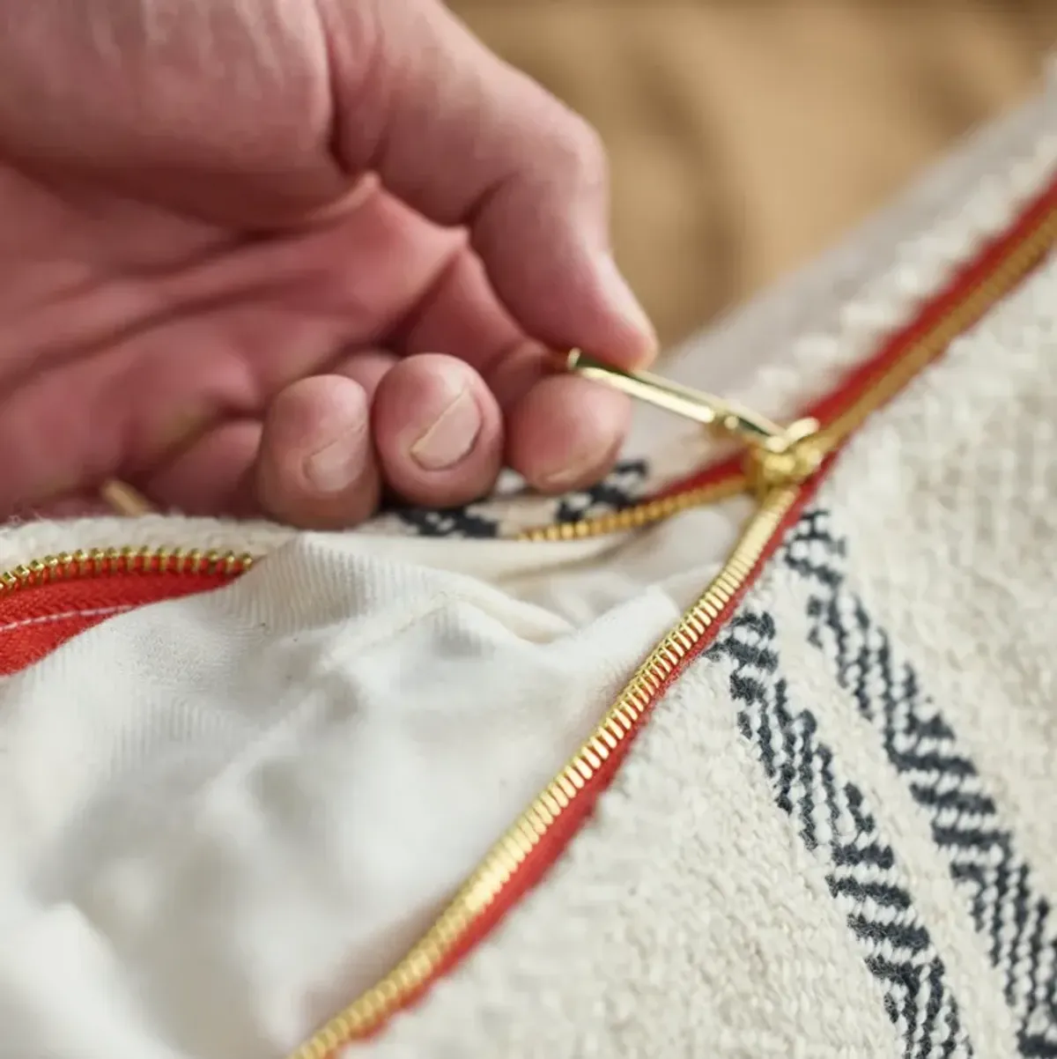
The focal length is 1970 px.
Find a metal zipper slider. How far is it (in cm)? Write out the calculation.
Pixel: (720, 418)
Opposite edges: (569, 354), (816, 466)
Apparent size = sqrt((816 - 569)**2 + (466 - 354)**2) = 271 px
Real size ~ 3.7 cm
Depth = focal length * real size / apparent size = 1970 * 3.7 / 271 = 26.9 cm
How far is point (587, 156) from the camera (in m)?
0.288
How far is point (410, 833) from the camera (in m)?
0.214
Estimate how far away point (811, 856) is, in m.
0.231
